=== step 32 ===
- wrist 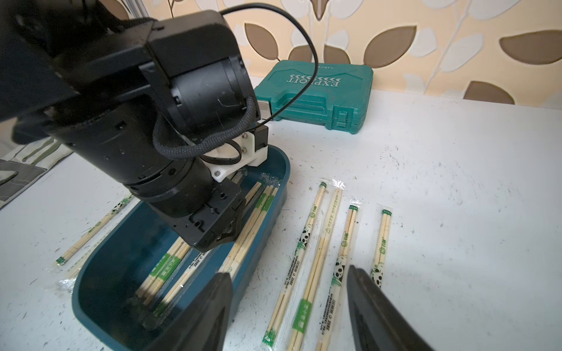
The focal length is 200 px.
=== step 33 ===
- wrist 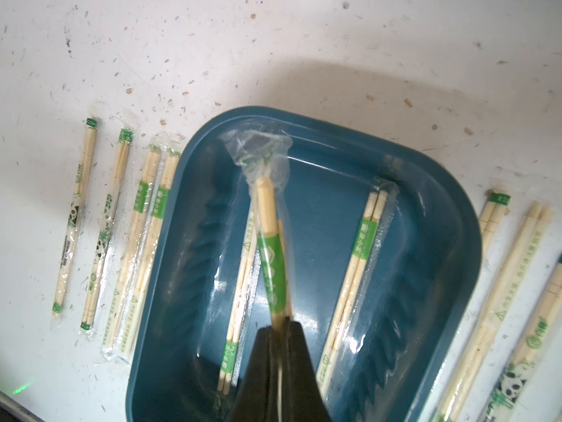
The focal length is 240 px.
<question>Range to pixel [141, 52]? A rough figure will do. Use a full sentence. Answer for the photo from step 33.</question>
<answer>Pixel [141, 52] is at a depth of 21 centimeters.</answer>
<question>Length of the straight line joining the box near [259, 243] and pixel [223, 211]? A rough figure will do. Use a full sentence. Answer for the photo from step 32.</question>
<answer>Between the box near [259, 243] and pixel [223, 211], the distance is 5 centimeters.</answer>
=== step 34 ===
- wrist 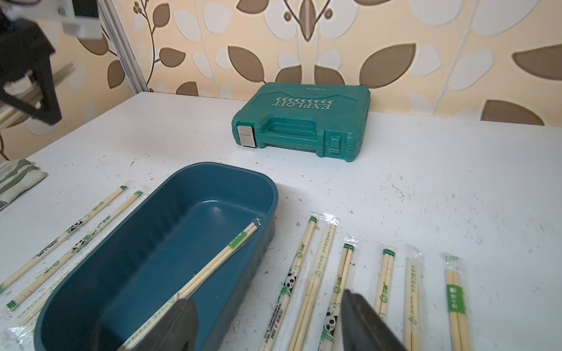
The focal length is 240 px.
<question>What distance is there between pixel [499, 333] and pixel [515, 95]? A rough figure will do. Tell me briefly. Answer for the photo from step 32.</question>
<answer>Straight-line distance, pixel [499, 333] to pixel [515, 95]: 46 centimeters.</answer>
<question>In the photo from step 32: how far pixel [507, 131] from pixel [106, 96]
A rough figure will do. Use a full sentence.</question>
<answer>In the real scene, pixel [507, 131] and pixel [106, 96] are separated by 58 centimeters, point to point.</answer>
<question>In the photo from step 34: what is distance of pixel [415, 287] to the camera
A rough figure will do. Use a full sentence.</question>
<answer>The depth at pixel [415, 287] is 27 centimeters.</answer>
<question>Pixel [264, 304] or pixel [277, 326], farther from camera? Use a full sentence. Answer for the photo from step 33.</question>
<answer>Between pixel [264, 304] and pixel [277, 326], the greater distance from the camera belongs to pixel [264, 304].</answer>
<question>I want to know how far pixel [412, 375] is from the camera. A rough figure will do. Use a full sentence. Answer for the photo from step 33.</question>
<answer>The z-distance from the camera to pixel [412, 375] is 13 centimeters.</answer>
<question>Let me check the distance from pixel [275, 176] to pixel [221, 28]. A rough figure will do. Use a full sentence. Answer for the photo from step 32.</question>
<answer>Going straight from pixel [275, 176] to pixel [221, 28] covers 23 centimeters.</answer>
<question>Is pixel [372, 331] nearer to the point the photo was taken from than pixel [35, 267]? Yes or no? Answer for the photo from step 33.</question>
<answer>yes</answer>
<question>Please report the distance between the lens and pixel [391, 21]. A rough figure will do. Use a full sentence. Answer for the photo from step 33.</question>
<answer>Looking through the camera, pixel [391, 21] is about 17 centimeters away.</answer>
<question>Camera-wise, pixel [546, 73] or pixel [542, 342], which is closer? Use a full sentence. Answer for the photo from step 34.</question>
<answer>Of pixel [542, 342] and pixel [546, 73], the one nearer the lens is pixel [542, 342].</answer>
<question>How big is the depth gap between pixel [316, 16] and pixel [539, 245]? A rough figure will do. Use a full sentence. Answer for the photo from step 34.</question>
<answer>Depth-wise, pixel [316, 16] exceeds pixel [539, 245] by 22 centimeters.</answer>
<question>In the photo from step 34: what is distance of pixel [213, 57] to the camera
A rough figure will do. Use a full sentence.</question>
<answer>From the lens, pixel [213, 57] is about 66 centimeters away.</answer>
